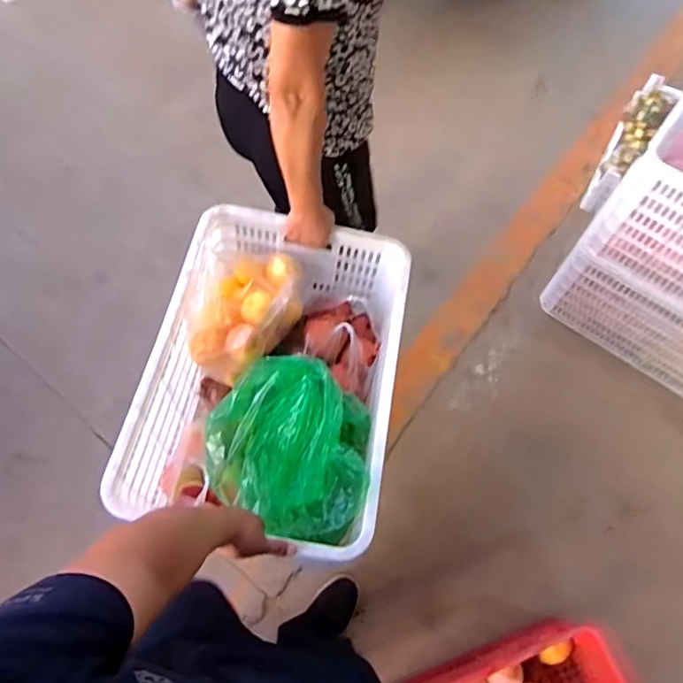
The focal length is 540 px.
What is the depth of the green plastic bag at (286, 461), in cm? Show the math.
Endpoints: (289, 354), (290, 539)
Actual size ≈ 31.4 cm
Size in pixels = sqrt((290 - 289)^2 + (539 - 354)^2) = 185 px
Depth = focal length * actual size / size in pixels = 540 * 31.4 / 185 = 91.7 cm
